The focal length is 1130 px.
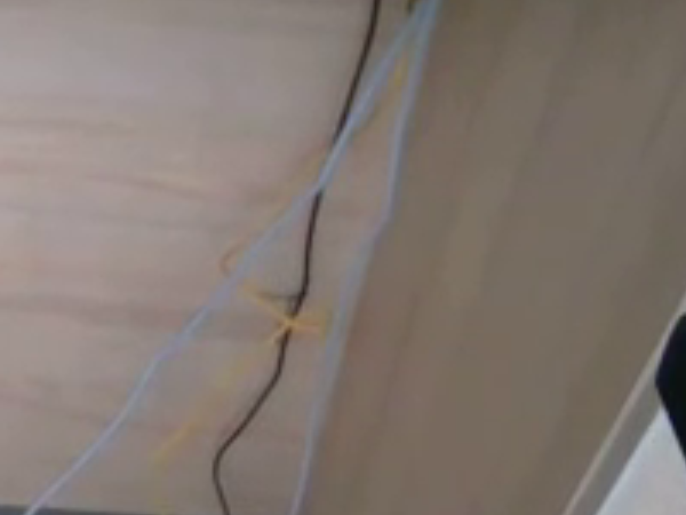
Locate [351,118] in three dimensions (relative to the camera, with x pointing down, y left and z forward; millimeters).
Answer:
(-97, -1, 827)

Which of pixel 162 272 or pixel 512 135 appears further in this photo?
pixel 162 272

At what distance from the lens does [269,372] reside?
1002 millimetres

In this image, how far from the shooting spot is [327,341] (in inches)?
38.47

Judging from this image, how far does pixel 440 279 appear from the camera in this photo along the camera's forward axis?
2.441ft

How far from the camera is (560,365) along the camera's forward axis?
57.0 cm

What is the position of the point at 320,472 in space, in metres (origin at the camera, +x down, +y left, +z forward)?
(0.201, 0.024, 1.028)

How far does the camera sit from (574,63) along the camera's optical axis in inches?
23.10

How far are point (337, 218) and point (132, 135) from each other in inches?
6.83

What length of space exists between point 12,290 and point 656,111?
1.920ft

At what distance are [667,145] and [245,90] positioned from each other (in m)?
0.383

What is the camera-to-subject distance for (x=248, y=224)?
0.892 meters

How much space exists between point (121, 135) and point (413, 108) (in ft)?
0.696

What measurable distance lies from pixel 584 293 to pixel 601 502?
0.100 metres

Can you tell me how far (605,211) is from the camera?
0.543 m

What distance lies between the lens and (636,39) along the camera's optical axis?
1.750ft

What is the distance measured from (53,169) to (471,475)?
0.397m

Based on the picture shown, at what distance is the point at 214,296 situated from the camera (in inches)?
36.85

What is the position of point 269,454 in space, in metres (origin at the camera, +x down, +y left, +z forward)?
(0.194, 0.075, 1.076)

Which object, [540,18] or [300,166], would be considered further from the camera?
[300,166]
